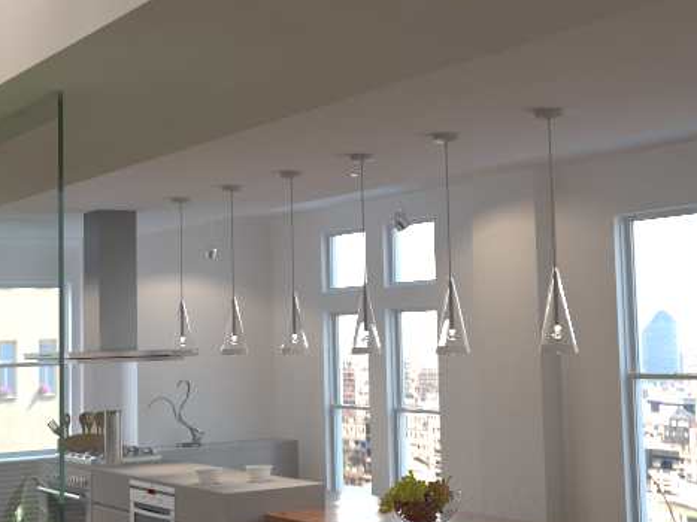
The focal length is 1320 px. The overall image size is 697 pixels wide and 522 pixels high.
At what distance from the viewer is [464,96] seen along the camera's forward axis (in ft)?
16.4

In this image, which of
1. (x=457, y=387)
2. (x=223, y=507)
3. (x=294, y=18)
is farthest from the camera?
(x=457, y=387)

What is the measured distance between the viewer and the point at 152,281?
11486mm

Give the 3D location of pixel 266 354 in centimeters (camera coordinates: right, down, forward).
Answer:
(-74, 84, 1201)

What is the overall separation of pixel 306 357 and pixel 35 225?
8.13 m

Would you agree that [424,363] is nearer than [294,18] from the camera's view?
No

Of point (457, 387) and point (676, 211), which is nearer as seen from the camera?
point (676, 211)

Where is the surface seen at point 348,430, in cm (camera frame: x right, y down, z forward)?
(0, 140, 1108)

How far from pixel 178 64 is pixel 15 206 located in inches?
31.7

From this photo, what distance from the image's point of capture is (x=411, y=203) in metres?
10.2

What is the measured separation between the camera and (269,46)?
289 cm

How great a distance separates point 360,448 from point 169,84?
311 inches

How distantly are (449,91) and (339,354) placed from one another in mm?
6562

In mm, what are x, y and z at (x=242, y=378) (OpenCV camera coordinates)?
(-938, 1038, 11879)

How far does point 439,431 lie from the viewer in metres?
9.97

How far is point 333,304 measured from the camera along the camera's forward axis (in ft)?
36.6

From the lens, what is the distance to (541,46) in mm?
4151

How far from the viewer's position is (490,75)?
460 centimetres

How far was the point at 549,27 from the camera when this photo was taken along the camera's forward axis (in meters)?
2.76

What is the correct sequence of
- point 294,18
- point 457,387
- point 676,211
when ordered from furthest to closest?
1. point 457,387
2. point 676,211
3. point 294,18

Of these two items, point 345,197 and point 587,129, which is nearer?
point 587,129

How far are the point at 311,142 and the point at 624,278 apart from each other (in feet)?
9.61

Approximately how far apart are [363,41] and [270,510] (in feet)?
15.2
